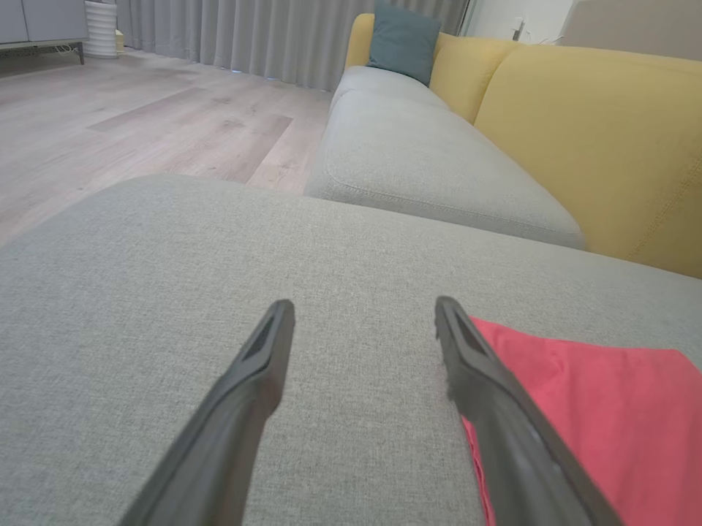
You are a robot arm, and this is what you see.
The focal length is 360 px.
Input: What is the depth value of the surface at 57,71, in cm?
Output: 218.9
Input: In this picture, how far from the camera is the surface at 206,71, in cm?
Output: 312.6
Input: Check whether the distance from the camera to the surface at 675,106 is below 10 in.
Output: No.
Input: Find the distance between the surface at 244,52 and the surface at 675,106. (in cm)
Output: 358.7
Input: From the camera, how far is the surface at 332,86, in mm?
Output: 3509
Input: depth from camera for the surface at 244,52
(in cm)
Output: 337.8
